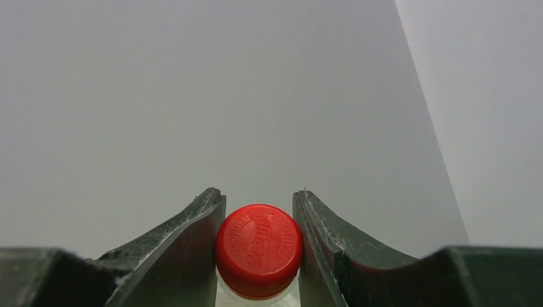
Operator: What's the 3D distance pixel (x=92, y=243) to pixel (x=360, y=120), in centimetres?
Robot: ~42.5 cm
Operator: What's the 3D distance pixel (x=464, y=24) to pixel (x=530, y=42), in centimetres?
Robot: ~8.3 cm
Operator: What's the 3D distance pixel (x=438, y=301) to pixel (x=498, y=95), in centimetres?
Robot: ~46.3 cm
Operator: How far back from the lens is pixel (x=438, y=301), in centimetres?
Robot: ~3.5 cm
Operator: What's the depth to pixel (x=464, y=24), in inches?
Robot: ~15.8 in
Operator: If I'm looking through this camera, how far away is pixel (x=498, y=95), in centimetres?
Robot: ~40.2 cm
